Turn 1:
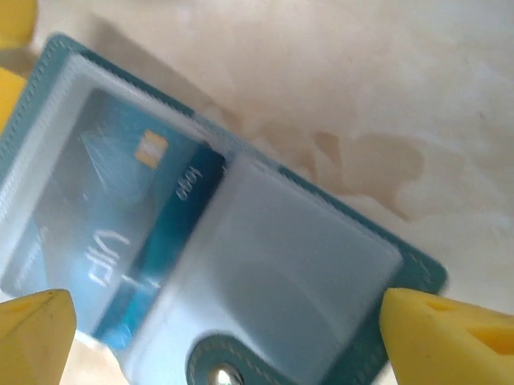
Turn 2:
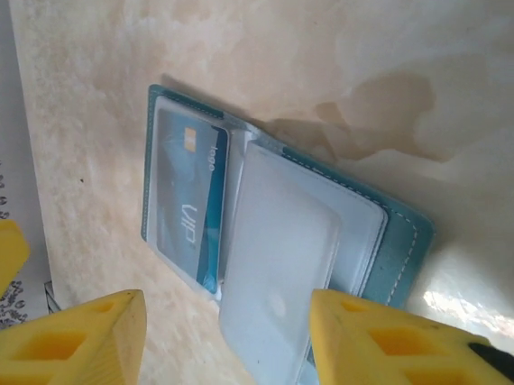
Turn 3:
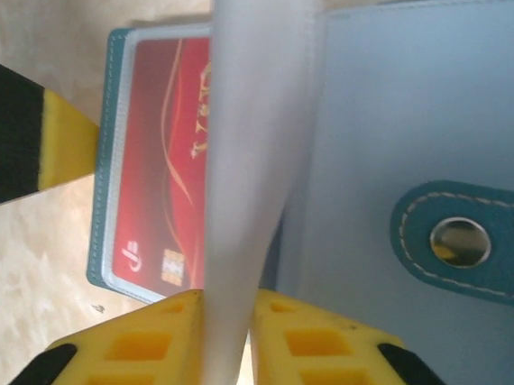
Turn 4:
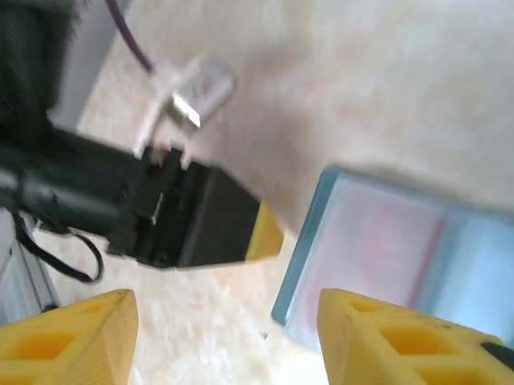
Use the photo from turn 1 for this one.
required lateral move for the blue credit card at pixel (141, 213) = left
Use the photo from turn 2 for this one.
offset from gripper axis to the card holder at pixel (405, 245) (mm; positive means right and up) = (49, 12)
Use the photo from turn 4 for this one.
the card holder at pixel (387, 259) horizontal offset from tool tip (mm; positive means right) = 84
